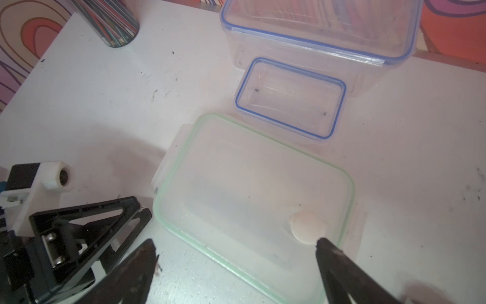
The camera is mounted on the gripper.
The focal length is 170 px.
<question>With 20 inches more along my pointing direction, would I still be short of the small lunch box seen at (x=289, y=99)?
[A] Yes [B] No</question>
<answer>[B] No</answer>
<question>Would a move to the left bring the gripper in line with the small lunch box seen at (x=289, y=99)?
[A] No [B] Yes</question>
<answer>[A] No</answer>
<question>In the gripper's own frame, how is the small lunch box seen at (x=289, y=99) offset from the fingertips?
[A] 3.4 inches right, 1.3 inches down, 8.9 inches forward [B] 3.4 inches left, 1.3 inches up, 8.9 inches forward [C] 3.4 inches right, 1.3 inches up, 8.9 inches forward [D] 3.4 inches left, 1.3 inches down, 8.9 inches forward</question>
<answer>[C] 3.4 inches right, 1.3 inches up, 8.9 inches forward</answer>
